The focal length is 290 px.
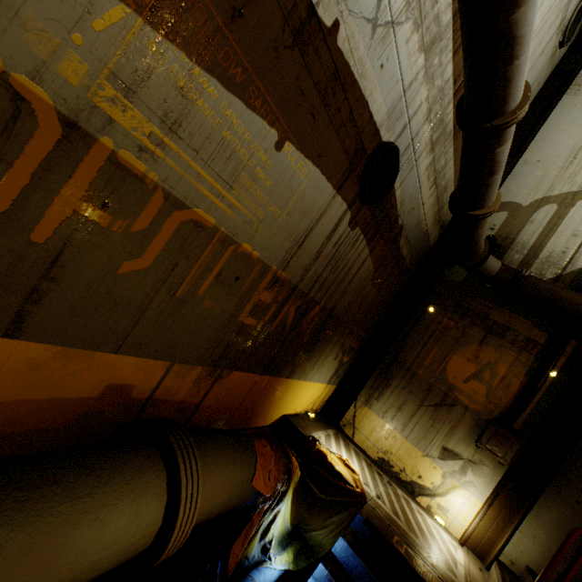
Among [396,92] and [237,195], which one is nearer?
[237,195]

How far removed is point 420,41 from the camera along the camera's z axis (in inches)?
130

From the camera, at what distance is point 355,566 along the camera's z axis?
145 inches

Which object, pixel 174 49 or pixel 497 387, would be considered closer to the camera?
pixel 174 49

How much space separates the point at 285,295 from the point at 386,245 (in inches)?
97.5

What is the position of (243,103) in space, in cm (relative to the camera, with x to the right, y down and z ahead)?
(-37, -144, 224)

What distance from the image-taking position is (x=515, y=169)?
7.02m

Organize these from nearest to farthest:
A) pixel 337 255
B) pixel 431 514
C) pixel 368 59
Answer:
pixel 368 59 < pixel 337 255 < pixel 431 514

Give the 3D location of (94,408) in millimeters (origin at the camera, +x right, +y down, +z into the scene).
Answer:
(-1769, 1058, 2615)

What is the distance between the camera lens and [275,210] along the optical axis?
9.85ft

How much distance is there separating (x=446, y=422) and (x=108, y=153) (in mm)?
7086

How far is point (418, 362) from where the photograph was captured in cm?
667

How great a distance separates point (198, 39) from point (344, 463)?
5938mm

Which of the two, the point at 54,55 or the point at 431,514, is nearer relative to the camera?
the point at 54,55

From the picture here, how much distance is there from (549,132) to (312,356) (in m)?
7.77

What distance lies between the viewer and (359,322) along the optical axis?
6.18m

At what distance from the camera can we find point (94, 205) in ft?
6.17

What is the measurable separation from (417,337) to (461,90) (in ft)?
15.8

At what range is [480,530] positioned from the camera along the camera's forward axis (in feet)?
17.3

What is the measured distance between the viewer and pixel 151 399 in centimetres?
305

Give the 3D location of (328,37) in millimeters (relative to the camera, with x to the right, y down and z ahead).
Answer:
(321, -2157, 2479)

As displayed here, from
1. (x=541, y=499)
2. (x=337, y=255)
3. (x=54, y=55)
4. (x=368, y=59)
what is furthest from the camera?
(x=541, y=499)

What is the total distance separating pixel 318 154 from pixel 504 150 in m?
2.19
